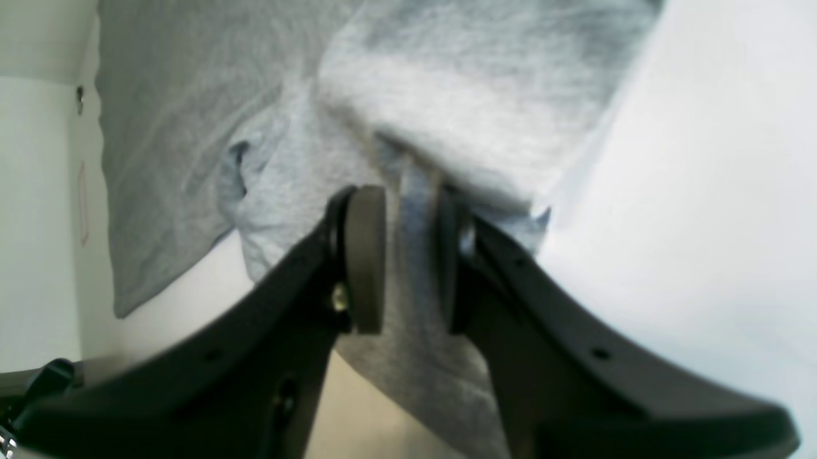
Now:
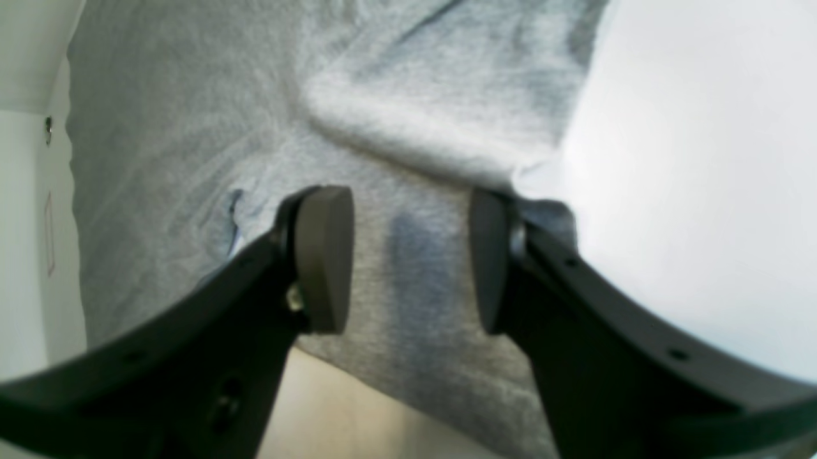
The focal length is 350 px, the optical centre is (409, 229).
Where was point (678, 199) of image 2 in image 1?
out of view
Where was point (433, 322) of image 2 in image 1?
hidden
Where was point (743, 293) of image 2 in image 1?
out of view
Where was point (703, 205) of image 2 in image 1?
out of view
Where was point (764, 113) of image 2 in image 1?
out of view
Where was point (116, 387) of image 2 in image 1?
on the gripper
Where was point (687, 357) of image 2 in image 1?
on the gripper
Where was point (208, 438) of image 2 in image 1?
on the gripper
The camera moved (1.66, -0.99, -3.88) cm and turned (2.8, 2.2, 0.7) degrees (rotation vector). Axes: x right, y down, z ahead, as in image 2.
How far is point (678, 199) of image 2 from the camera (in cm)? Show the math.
Same point in image 1: out of view, so can't triangulate
Depth ≈ 9.9 cm
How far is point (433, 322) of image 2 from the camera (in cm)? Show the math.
Same point in image 1: hidden, so can't triangulate
Depth ≈ 12.8 cm
